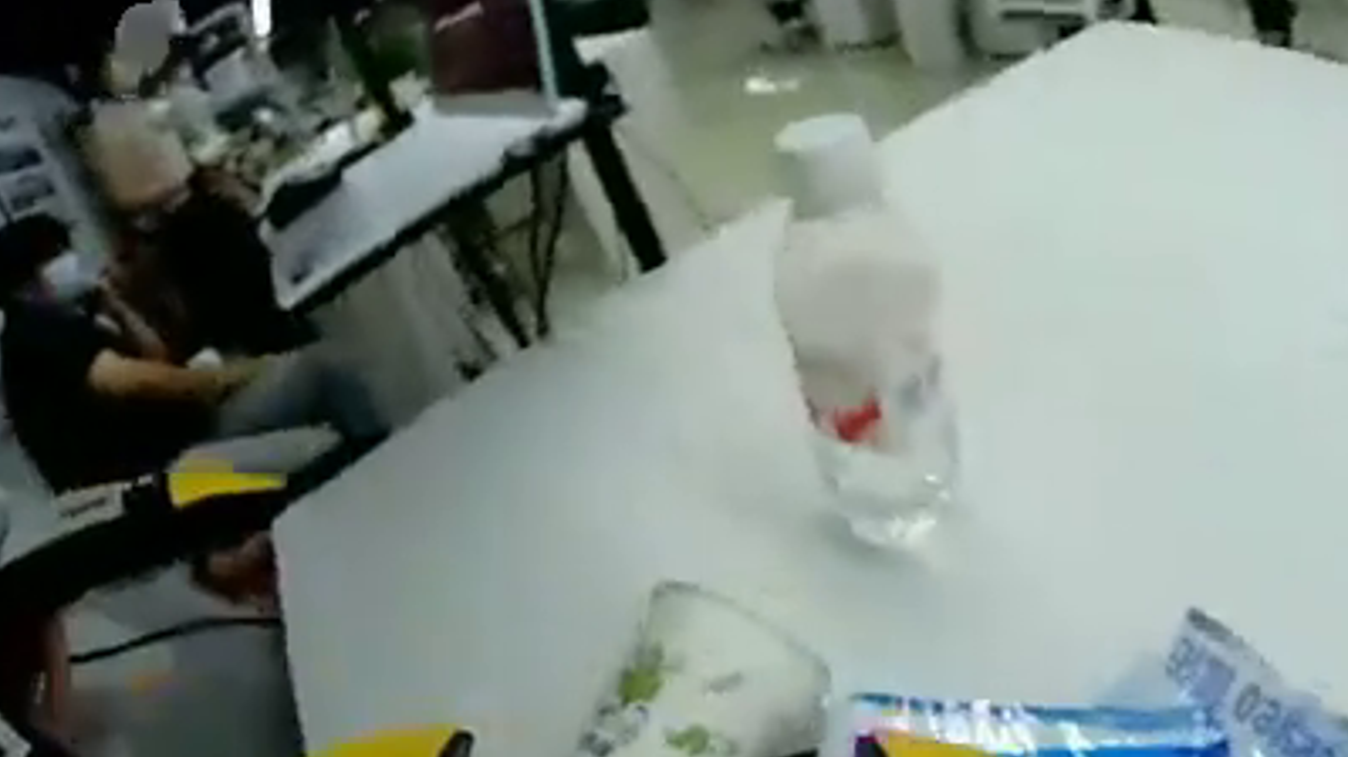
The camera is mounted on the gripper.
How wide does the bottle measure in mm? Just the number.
52
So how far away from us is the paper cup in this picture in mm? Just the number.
209
